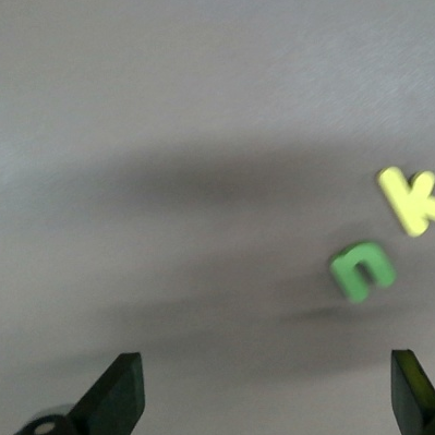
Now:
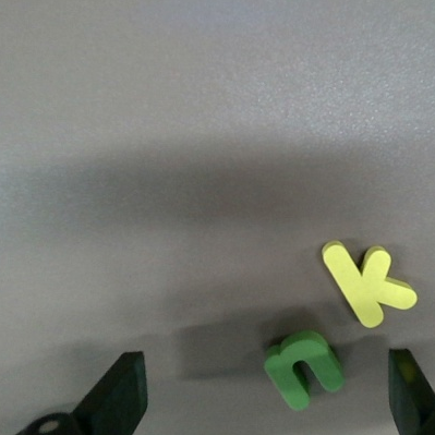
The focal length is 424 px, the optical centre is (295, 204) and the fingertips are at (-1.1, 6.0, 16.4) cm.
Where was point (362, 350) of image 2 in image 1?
[408, 255]
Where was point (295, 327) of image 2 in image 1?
[356, 236]
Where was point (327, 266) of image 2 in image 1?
[382, 187]
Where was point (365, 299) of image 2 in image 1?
[413, 212]
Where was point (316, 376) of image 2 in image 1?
[374, 272]
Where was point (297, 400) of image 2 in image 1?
[357, 293]
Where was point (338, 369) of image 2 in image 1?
[391, 267]
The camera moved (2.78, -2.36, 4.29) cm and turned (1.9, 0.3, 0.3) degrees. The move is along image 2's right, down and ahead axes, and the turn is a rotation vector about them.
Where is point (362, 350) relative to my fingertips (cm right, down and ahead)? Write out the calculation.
In image 1: (408, 255)
Lens distortion: small
Without the rotation = (408, 255) rotated by (-1.9, -0.3, -0.3) degrees = (406, 269)
Disparity in y = 269 - 350 = -81 px
Pixels from centre = 269 - 204 = 65 px
Depth = (focal length * move down - pixels from centre * move ahead) / disparity = (424 * (-2.36) - 65 * 4.29) / (-81) = (-1000.64 - 278.85) / (-81) = -1279.49 / (-81) = 15.8 cm
Right of the camera = (x - centre x) * depth / focal length = (362 - 295) * 15.8 / 424 = 2.5 cm
Down from the camera = (y - centre y) * depth / focal length = (350 - 204) * 15.8 / 424 = 5.4 cm
From the fingertips = (right, down, depth) - fingertips = (2.5, 5.4, 15.8) - (-1.1, 6.0, 16.4) = (3.6, -0.6, -0.6) cm
Between the fingers? maybe
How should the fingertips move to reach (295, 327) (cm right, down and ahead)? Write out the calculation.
In image 1: (356, 236)
Lens distortion: small
Without the rotation = (356, 236) rotated by (-1.9, -0.3, -0.3) degrees = (354, 250)
Disparity in y = 250 - 327 = -77 px
Pixels from centre = 250 - 204 = 46 px
Depth = (focal length * move down - pixels from centre * move ahead) / disparity = (424 * (-2.36) - 46 * 4.29) / (-77) = (-1000.64 - 197.34) / (-77) = -1197.98 / (-77) = 15.6 cm
Right of the camera = (x - centre x) * depth / focal length = (295 - 295) * 15.6 / 424 = 0.0 cm
Down from the camera = (y - centre y) * depth / focal length = (327 - 204) * 15.6 / 424 = 4.5 cm
From the fingertips = (right, down, depth) - fingertips = (0.0, 4.5, 15.6) - (-1.1, 6.0, 16.4) = (1.1, -1.5, -0.8) cm
Between the fingers? maybe
